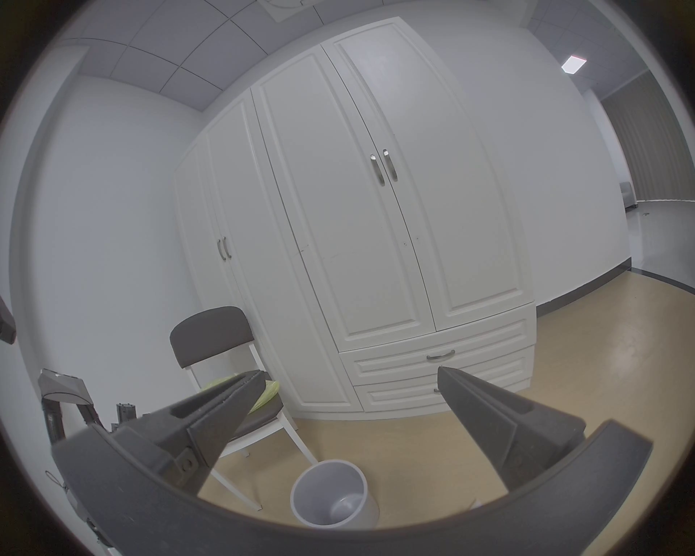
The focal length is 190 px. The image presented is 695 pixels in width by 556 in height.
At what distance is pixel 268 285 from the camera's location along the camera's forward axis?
2.563ft

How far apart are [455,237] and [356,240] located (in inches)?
13.16

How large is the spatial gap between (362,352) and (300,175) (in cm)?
73.1

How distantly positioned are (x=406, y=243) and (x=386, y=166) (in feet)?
0.869

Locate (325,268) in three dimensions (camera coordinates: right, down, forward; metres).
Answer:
(-0.082, -0.039, 0.694)

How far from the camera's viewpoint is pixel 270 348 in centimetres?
86.4

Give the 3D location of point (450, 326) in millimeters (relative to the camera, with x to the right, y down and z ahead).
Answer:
(372, 173, 613)

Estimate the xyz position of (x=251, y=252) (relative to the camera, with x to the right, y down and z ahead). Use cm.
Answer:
(-42.6, -11.4, 77.2)

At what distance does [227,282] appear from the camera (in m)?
0.853

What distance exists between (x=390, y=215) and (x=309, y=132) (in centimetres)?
45.1

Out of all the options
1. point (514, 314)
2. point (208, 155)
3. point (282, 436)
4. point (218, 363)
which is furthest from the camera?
point (218, 363)

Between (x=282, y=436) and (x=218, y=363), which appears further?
(x=218, y=363)

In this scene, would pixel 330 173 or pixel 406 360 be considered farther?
pixel 406 360

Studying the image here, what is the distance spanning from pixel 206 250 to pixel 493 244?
1.289 m

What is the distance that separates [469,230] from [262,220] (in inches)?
30.63

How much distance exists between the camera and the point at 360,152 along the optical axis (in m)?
0.571

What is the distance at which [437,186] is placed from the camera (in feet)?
1.750

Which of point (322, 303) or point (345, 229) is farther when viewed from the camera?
point (322, 303)

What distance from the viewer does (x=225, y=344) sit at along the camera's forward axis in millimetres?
743

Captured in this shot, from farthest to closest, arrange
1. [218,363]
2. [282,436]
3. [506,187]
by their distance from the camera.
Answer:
[218,363] > [282,436] > [506,187]

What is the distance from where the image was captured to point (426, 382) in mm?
682

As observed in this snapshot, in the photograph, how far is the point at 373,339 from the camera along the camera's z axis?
2.306ft

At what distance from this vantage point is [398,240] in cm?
60.5
